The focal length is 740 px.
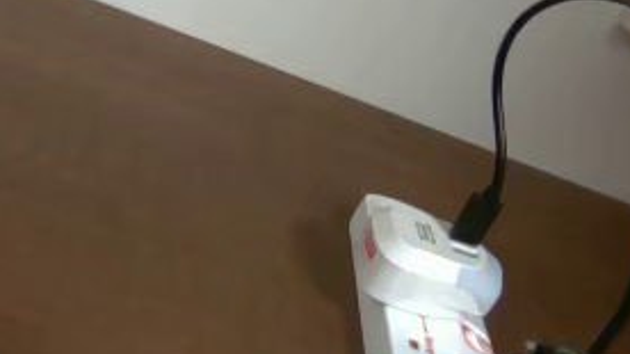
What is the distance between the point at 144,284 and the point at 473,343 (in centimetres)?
16.3

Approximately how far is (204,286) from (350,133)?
0.825ft

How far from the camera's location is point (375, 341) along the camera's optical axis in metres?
0.384

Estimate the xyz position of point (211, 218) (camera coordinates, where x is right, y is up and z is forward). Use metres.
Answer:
(-0.060, -0.023, 0.426)

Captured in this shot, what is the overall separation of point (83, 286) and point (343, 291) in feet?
0.498

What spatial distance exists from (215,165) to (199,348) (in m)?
0.154

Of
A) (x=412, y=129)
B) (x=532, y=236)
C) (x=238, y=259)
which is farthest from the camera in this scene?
(x=412, y=129)

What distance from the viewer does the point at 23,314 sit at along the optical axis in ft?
1.013

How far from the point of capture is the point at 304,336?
1.258 feet

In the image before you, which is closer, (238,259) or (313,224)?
(238,259)

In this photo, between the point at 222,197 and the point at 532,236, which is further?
the point at 532,236

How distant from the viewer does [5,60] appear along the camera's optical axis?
45.6cm

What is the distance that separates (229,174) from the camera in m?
0.469

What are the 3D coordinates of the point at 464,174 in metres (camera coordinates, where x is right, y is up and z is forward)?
(0.115, 0.003, 0.625)

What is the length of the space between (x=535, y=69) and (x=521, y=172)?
0.090 meters

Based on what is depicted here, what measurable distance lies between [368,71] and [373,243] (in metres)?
0.281

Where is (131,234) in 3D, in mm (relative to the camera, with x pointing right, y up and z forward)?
(-96, -30, 382)

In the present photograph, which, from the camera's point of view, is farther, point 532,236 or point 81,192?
point 532,236

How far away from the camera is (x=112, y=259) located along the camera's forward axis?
0.362m

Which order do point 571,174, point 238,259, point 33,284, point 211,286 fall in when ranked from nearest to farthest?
point 33,284
point 211,286
point 238,259
point 571,174

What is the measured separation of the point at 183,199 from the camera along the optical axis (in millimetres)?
427

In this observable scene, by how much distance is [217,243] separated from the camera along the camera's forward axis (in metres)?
0.411

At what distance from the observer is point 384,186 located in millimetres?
551
